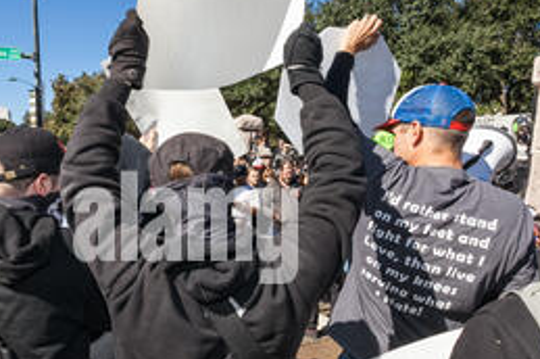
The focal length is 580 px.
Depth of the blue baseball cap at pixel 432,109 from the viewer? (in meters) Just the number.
1.58
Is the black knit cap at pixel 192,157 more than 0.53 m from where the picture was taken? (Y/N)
Y.
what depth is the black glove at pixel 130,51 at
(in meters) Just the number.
1.32
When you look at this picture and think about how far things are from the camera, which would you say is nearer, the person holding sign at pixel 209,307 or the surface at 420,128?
person holding sign at pixel 209,307
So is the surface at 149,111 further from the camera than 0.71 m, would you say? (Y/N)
Y.
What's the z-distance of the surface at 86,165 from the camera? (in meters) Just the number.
1.26
